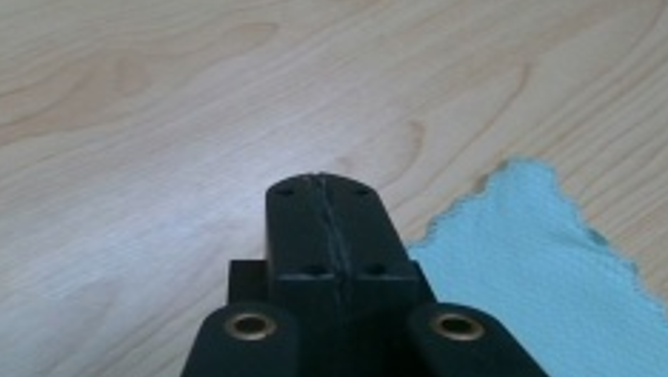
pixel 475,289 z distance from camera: 0.195 meters
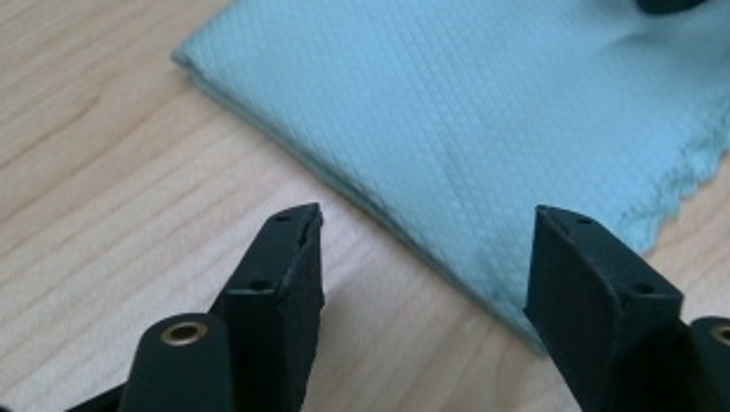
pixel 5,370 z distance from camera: 0.107 meters
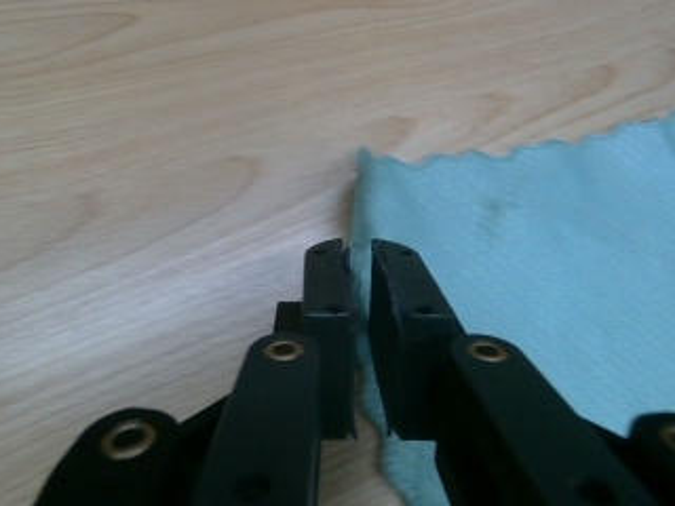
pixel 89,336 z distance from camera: 0.100 meters
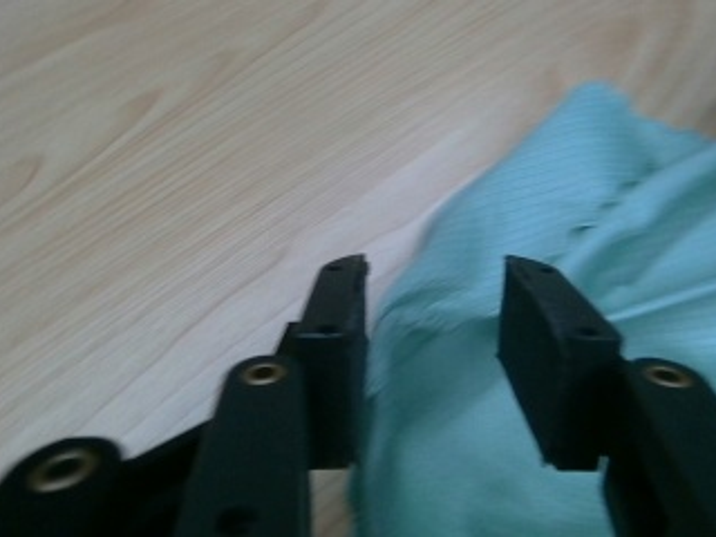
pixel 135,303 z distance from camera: 0.161 meters
